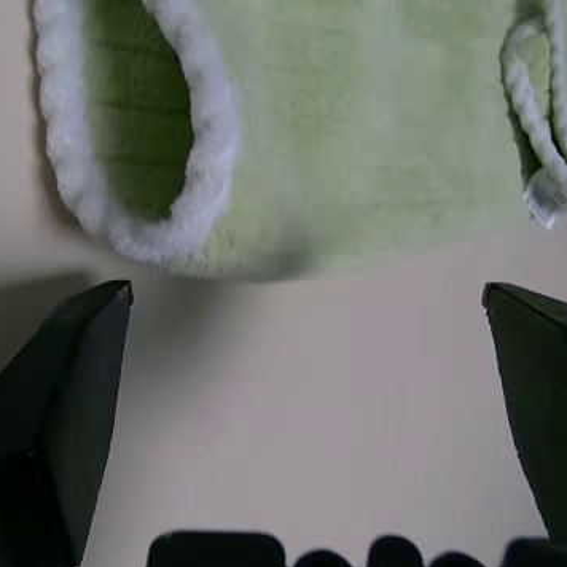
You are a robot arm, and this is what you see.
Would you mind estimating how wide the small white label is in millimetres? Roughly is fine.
about 17 mm
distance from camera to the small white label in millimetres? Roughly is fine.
about 278 mm
